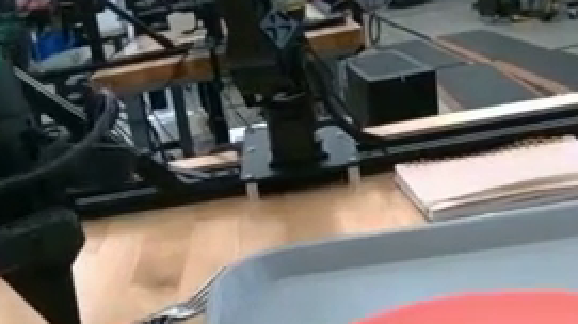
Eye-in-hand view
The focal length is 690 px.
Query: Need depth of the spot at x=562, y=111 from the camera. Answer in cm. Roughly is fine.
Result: Close to 80 cm.
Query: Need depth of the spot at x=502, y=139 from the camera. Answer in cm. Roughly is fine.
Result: Close to 77 cm.
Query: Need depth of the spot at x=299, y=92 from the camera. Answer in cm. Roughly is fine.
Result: Close to 74 cm.
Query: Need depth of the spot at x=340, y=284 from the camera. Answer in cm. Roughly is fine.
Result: Close to 52 cm.
